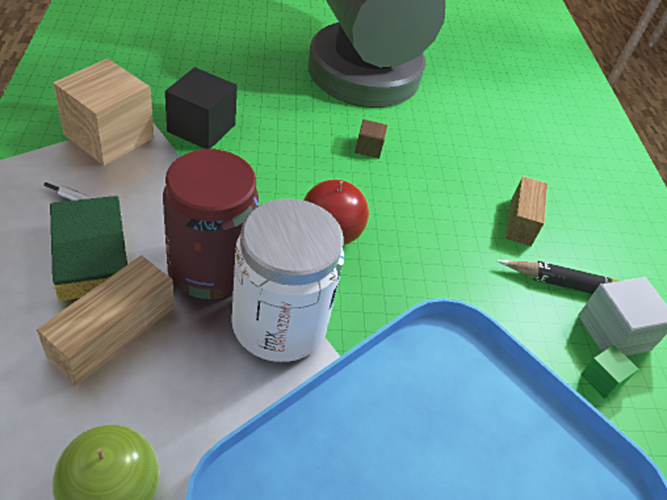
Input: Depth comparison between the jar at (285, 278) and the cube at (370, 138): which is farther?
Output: The cube
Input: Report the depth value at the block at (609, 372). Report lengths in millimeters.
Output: 518 mm
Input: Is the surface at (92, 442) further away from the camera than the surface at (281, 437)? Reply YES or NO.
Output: NO
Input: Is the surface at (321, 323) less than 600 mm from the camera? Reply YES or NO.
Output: YES
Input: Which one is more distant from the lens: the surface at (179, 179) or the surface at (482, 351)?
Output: The surface at (482, 351)
